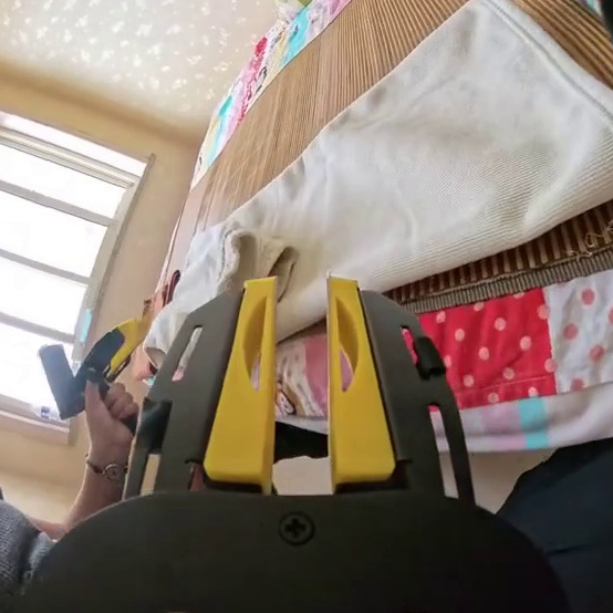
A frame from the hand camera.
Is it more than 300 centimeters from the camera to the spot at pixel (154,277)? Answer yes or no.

no

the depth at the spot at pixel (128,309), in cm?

Approximately 190.6 centimeters.

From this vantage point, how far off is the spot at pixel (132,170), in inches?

Roughly 85.5 inches from the viewpoint.

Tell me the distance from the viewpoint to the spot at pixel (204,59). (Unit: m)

That's 1.558 meters.

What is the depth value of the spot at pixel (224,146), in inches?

Estimated at 50.1 inches.

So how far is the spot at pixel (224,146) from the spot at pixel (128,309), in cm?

Roughly 129.0 centimeters.

